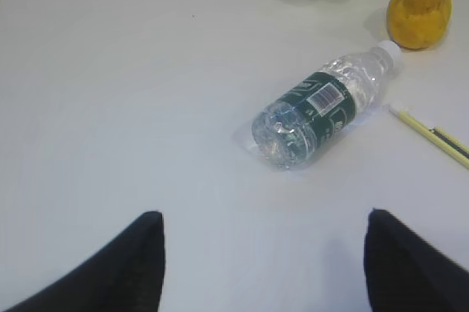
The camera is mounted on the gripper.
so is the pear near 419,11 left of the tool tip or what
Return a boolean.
false
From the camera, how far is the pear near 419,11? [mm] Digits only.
434
